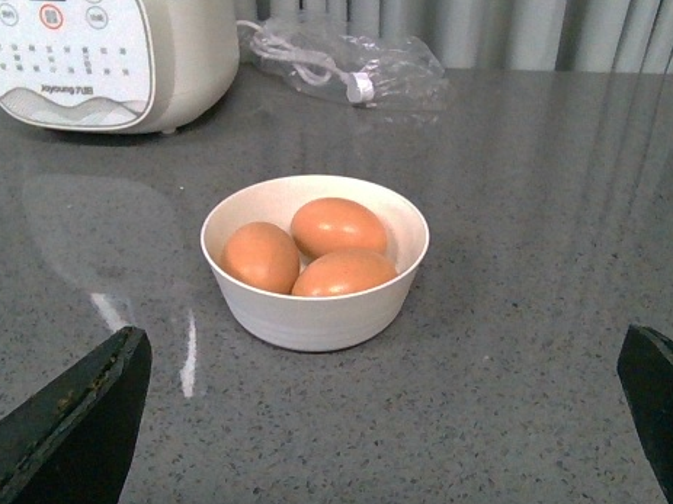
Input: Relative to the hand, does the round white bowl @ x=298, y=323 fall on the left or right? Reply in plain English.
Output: Pretty sure it's left.
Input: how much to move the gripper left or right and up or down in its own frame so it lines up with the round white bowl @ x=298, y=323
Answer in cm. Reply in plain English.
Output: Go 2.2 cm to the left and 11.0 cm down.
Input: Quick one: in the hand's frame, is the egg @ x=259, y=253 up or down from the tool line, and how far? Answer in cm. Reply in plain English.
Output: The gripper's vertical error to the egg @ x=259, y=253, expressed in its own frame, is 9.5 cm down.
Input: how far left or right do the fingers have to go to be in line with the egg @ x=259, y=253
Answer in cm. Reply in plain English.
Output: About 4.3 cm to the left, I think.
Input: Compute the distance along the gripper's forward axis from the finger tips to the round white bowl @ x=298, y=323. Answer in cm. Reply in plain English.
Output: The round white bowl @ x=298, y=323: 13.3 cm.
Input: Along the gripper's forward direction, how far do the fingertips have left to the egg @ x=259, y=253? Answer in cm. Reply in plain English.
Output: Looks like 16.8 cm.
